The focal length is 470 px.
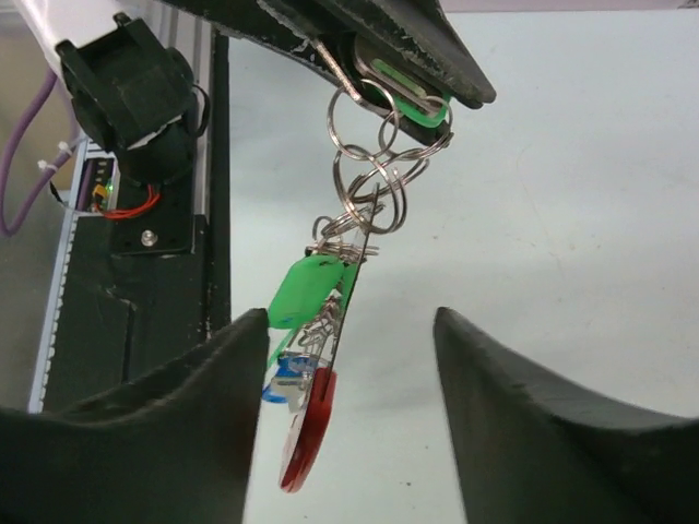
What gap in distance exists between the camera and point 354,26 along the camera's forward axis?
0.359 feet

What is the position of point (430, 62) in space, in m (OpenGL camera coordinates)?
(0.019, 0.047, -0.111)

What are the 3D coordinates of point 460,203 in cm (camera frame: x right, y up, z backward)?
(11.3, 5.9, -47.7)

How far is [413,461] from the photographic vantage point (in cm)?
36.1

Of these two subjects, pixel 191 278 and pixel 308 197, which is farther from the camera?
pixel 308 197

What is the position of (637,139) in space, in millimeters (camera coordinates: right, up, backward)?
(331, 141, -534)

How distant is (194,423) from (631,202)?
53.2 centimetres

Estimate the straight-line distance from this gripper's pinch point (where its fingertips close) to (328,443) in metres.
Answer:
0.248

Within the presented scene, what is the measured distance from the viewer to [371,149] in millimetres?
506

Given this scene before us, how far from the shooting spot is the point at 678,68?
1.953 ft

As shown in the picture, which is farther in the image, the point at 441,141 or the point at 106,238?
the point at 106,238

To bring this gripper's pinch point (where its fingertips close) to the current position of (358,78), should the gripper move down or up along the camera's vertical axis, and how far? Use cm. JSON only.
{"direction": "up", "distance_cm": 6.2}

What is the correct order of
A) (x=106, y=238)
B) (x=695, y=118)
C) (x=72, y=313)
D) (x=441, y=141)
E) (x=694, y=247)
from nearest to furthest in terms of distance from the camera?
(x=441, y=141) < (x=72, y=313) < (x=106, y=238) < (x=694, y=247) < (x=695, y=118)

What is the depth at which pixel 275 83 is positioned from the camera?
1.775ft

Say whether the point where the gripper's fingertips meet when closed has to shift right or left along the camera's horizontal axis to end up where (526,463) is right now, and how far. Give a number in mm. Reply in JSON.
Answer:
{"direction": "right", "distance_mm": 27}

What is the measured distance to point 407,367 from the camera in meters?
0.395

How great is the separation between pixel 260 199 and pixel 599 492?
0.436 m

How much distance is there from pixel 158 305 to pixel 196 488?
353 millimetres

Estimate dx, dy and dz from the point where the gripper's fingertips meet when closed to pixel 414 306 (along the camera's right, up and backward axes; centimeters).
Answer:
(5.8, -2.2, -27.2)

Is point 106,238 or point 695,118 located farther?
point 695,118

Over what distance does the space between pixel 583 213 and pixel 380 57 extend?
437 mm

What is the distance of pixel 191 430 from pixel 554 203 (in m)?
0.481

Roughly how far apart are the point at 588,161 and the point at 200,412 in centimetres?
53.9

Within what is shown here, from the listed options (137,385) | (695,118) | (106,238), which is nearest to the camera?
(137,385)

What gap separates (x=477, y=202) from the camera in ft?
1.574

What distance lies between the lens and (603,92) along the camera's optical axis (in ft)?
1.862

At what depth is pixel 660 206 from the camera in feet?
1.610
